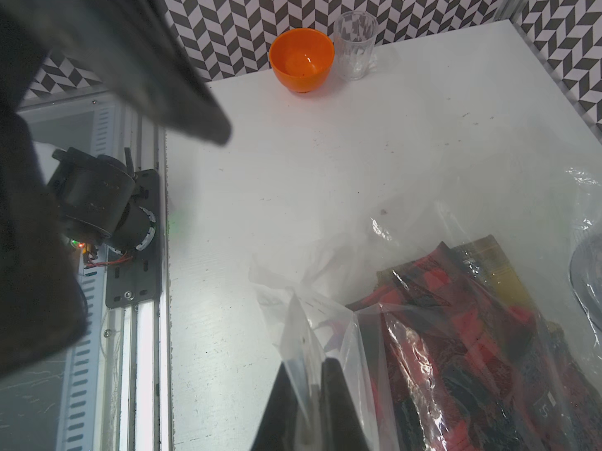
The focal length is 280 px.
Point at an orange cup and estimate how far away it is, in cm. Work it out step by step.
Position in the image: (303, 48)
Opposite edges: (289, 89), (310, 28)
Apparent size = sqrt((310 - 289)^2 + (89 - 28)^2) = 65 px
Real size ≈ 11.7 cm
Depth = focal length * real size / apparent size = 280 * 11.7 / 65 = 50.4 cm
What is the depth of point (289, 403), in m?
0.070
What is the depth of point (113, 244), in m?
0.381
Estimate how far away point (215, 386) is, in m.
0.339
